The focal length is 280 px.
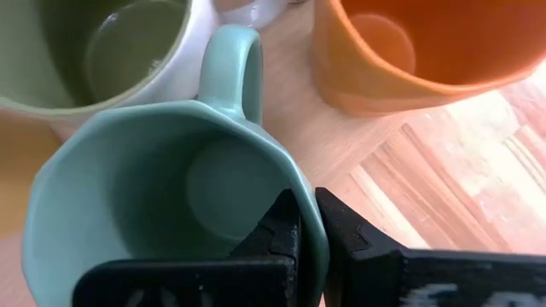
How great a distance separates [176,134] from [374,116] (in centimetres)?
12.6

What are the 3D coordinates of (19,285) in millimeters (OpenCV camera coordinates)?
(-170, 87, 180)

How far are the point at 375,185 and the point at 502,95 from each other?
134 mm

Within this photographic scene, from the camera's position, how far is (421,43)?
6.68 inches

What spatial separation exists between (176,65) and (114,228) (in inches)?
2.64

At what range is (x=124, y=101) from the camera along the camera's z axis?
0.315 ft

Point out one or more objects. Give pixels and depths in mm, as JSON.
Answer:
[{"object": "teal mug", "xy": [162, 184], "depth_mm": 125}]

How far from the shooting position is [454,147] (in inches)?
9.12

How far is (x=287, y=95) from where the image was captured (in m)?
0.186

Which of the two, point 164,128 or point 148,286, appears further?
point 164,128

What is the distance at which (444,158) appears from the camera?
0.759 feet

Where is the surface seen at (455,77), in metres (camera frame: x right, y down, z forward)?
(0.088, -0.038, 0.135)

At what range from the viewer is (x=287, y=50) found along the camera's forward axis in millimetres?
188

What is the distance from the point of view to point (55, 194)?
8.4 centimetres

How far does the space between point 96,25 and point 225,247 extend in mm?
161

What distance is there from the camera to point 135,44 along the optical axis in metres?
0.180

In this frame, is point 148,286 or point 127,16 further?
point 127,16

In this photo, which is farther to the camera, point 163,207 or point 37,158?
point 37,158
